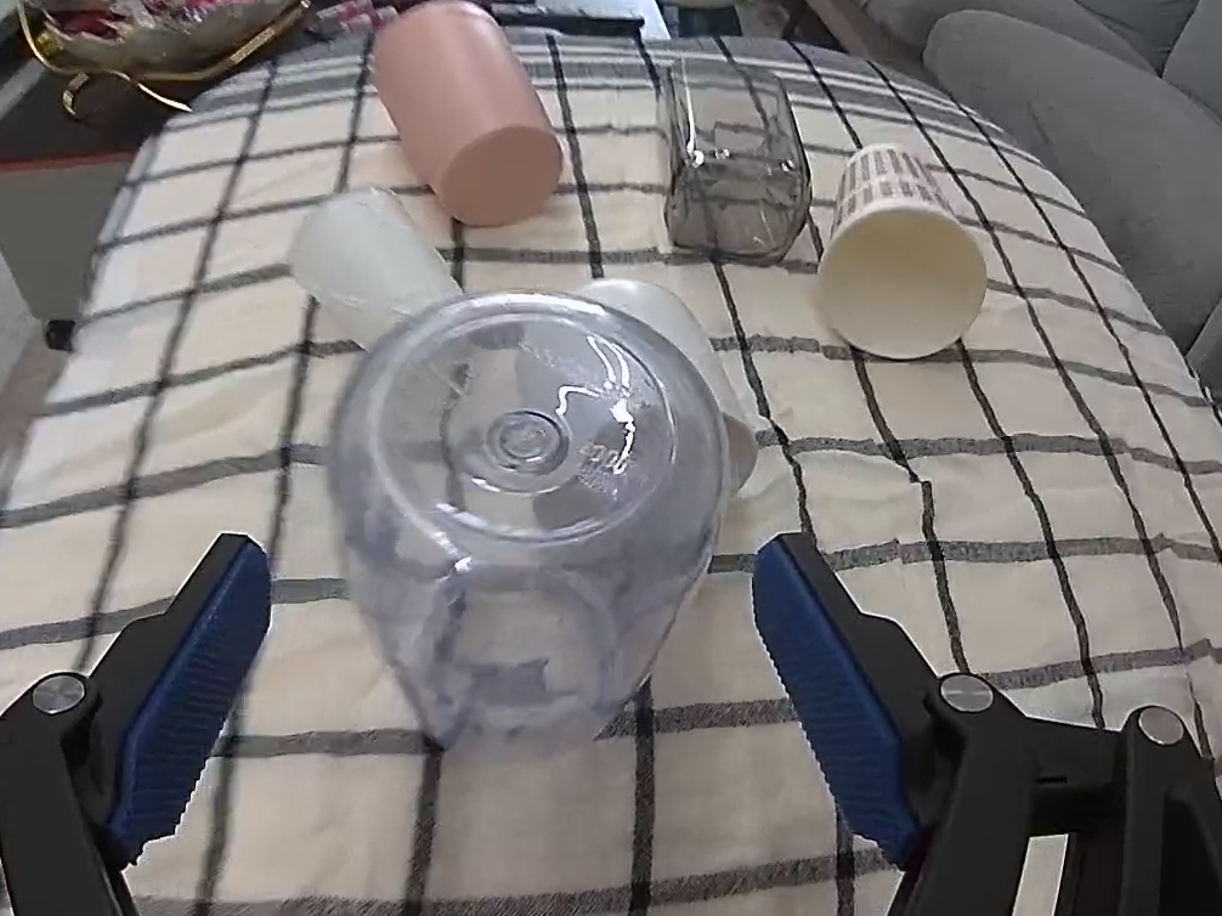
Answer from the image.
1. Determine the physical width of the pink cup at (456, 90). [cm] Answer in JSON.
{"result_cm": 6.5}
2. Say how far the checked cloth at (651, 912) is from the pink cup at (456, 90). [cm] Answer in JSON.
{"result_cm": 31.6}
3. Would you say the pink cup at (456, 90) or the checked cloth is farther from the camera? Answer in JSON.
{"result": "pink cup"}
